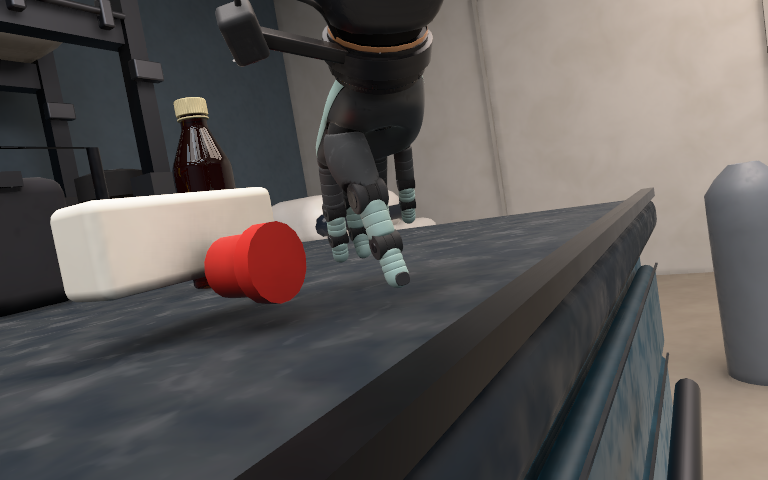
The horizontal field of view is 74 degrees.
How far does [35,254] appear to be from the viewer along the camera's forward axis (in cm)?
68.2

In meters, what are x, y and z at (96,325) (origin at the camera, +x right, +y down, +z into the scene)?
(-0.255, 0.076, 0.452)

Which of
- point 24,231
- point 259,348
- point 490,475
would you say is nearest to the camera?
point 490,475

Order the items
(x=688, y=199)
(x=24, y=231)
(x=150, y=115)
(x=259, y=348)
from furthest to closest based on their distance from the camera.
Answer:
(x=688, y=199) → (x=150, y=115) → (x=24, y=231) → (x=259, y=348)

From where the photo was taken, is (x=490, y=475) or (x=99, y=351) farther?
(x=99, y=351)

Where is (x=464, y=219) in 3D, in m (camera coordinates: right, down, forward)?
(0.765, -0.195, 4.835)

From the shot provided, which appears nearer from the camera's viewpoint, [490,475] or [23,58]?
[490,475]

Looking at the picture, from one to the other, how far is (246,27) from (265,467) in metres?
0.205

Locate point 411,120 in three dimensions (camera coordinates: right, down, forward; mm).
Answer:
(18, -80, 340)

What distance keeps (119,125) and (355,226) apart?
4.160 m

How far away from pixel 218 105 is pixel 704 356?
4316mm

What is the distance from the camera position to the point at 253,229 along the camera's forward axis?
0.310 metres

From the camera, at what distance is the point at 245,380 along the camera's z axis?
0.220 m

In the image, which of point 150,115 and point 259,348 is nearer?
point 259,348

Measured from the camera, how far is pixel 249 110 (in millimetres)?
5146

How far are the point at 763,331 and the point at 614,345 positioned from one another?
6.326 ft

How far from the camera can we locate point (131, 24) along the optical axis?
2.644m

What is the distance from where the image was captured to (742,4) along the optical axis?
3.531m

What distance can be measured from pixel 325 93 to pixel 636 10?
299.9 cm

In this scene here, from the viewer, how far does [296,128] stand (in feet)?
18.754

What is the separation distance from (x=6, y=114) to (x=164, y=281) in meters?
3.876

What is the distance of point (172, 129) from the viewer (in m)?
4.361

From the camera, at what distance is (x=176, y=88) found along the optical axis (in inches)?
174.67
